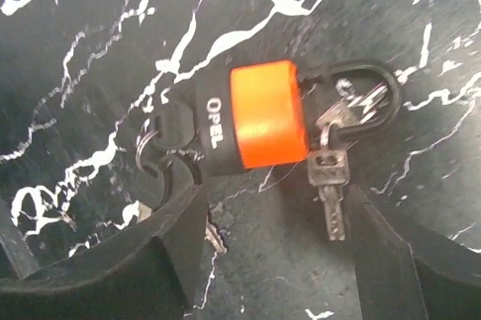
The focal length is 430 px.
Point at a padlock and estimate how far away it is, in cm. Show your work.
Position in the image: (251, 123)
Edge pixels: (289, 61), (305, 157)
Size in the image = sqrt((305 - 289)**2 + (157 - 61)**2) = 97 px
Actual size ~ 4.0 cm
Depth = focal length * actual size / size in the image = 430 * 4.0 / 97 = 17.7 cm
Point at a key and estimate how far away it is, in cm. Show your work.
Position in the image: (327, 166)
Edge pixels: (328, 148), (328, 234)
Size in the image = 234 - 148 = 86 px
Actual size ~ 3.8 cm
Depth = focal length * actual size / size in the image = 430 * 3.8 / 86 = 19.0 cm
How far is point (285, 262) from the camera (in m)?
0.196
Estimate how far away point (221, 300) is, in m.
0.208
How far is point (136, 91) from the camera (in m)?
0.217
